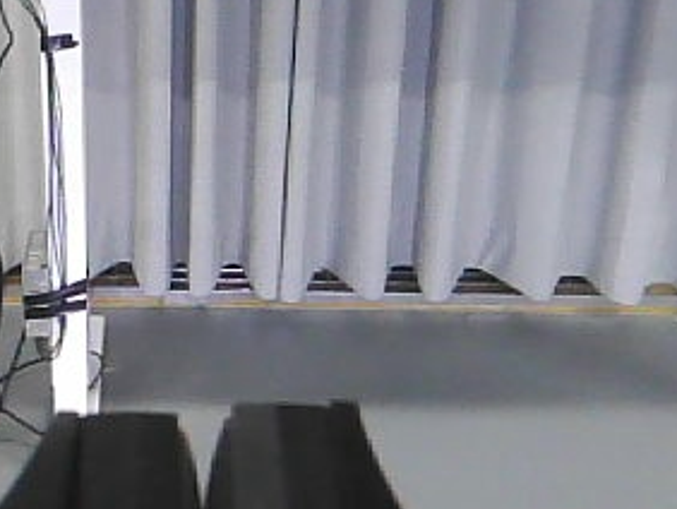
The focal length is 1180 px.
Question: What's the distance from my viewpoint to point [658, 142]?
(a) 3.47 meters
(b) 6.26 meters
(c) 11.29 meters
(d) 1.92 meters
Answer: d

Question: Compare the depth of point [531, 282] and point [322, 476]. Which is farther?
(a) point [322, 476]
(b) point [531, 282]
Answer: b

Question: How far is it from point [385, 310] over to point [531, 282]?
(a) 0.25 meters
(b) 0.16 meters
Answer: a

